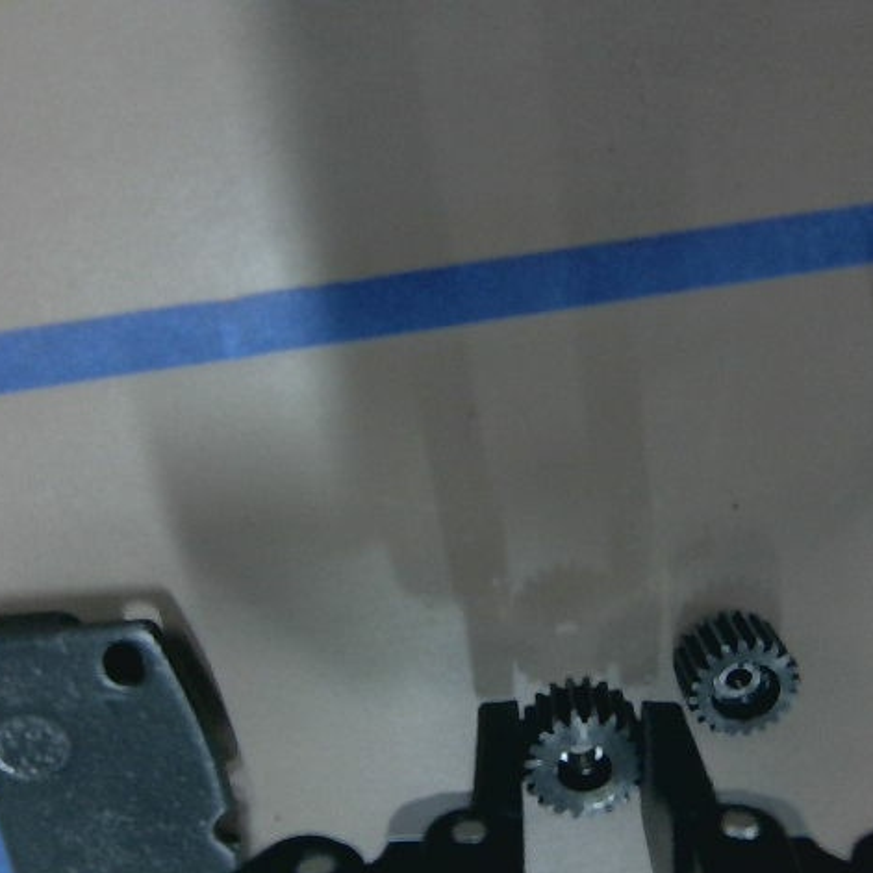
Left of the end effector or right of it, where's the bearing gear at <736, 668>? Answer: right
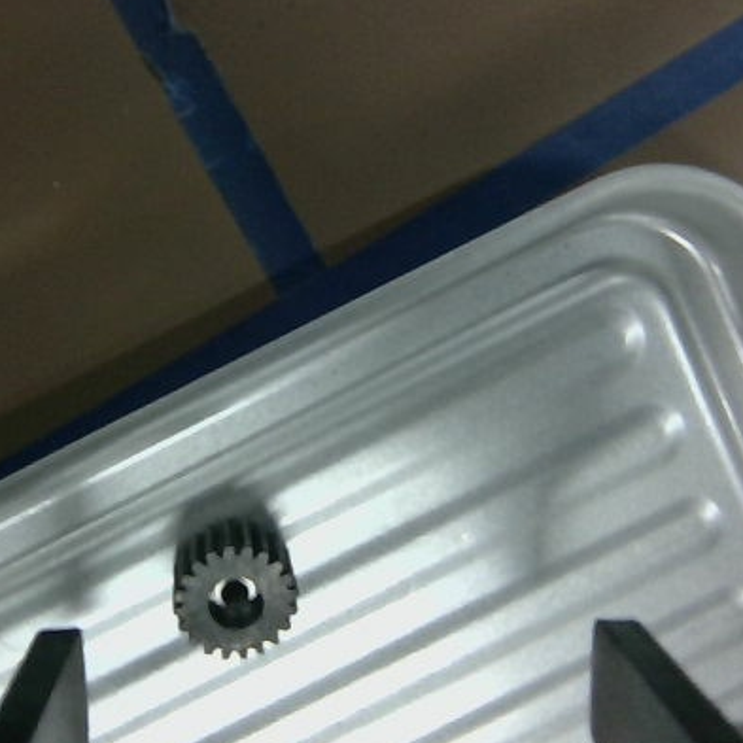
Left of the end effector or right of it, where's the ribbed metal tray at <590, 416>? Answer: right
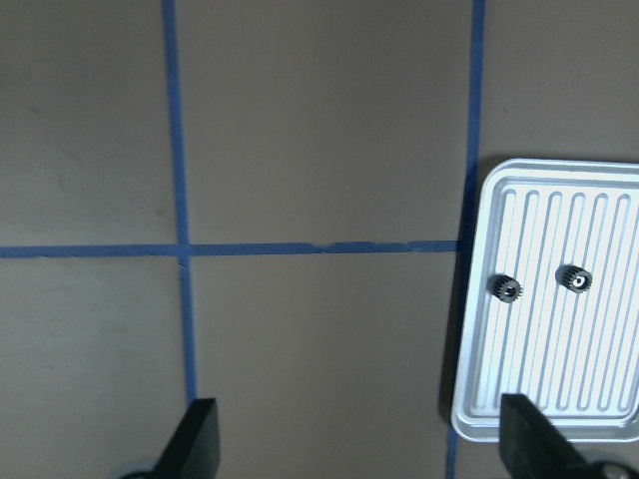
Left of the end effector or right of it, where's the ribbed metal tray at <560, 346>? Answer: right
